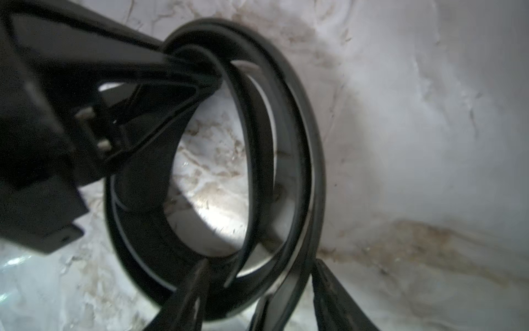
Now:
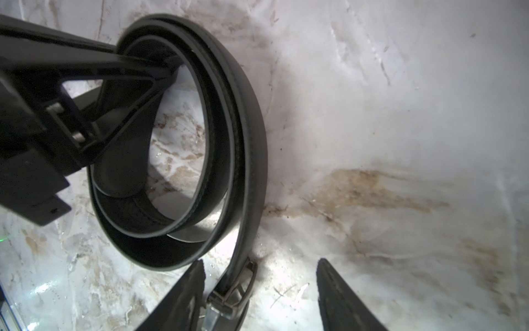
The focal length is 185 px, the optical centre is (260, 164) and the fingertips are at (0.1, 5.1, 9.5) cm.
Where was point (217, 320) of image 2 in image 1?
out of view
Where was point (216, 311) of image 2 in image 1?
out of view
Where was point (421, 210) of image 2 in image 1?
[498, 282]
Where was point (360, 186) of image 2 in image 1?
[427, 242]
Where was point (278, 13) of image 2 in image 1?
[352, 32]
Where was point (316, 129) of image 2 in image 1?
[382, 170]
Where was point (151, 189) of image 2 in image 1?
[171, 200]
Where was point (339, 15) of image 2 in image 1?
[425, 48]
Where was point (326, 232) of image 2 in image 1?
[378, 286]
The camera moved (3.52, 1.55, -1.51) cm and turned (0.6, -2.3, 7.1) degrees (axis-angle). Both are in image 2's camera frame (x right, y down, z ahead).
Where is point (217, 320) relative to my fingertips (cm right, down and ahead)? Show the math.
In image 1: out of view, so can't triangulate
Depth ≈ 10.9 cm
Right of the camera ≈ -2.5 cm
Down from the camera ≈ 8.5 cm
From the fingertips = (right, down, depth) - fingertips = (-2.5, 8.5, 10.9) - (0.1, 5.1, 9.5) = (-2.6, 3.4, 1.4) cm
Is that point where the fingertips would close? no
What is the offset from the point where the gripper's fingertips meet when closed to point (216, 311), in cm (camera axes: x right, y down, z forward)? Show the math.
In image 1: out of view, so can't triangulate
Depth ≈ 10.8 cm
Right of the camera ≈ -2.6 cm
Down from the camera ≈ 8.0 cm
From the fingertips = (right, down, depth) - fingertips = (-2.6, 8.0, 10.8) - (0.1, 5.1, 9.5) = (-2.7, 2.9, 1.3) cm
Is that point where the fingertips would close? no
